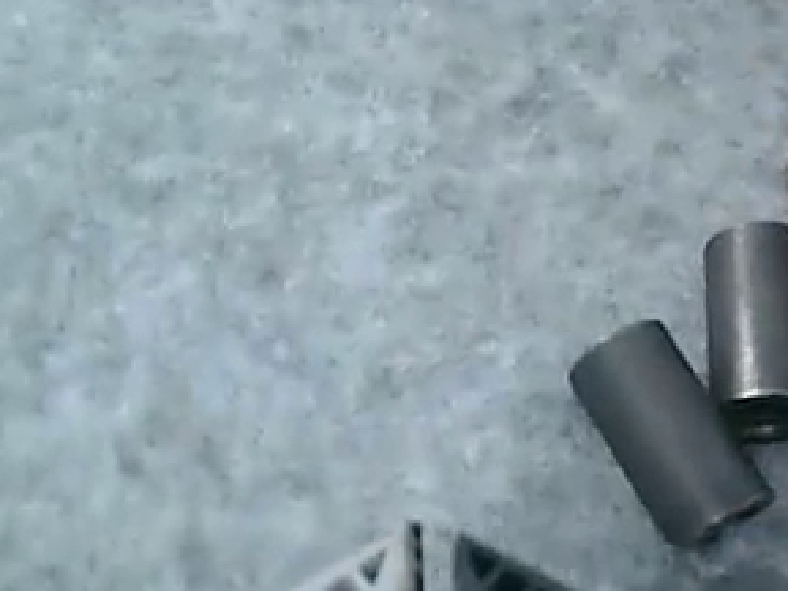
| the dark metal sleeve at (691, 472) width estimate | 1.6 cm. |
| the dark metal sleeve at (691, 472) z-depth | 17.6 cm. |
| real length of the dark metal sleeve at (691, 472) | 3.2 cm. |
